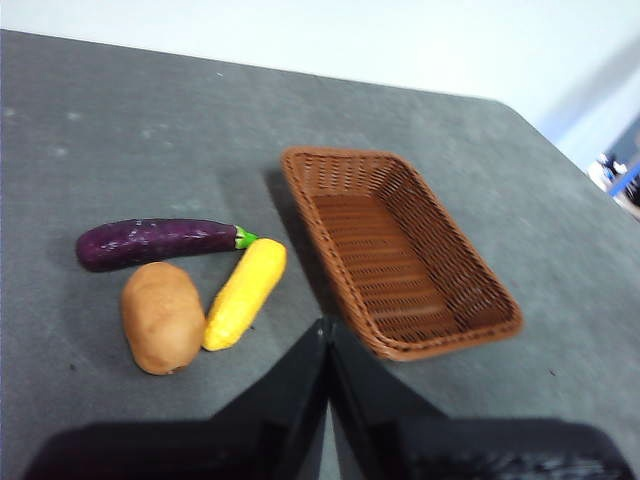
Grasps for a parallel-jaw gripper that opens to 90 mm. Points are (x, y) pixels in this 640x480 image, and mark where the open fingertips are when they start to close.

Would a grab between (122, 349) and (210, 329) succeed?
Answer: Yes

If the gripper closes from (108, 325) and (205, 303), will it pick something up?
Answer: Yes

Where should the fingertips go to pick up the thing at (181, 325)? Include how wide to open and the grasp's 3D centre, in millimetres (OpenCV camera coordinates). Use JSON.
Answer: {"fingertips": [[110, 334], [209, 311]], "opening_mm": 76, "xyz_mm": [-131, 65, 362]}

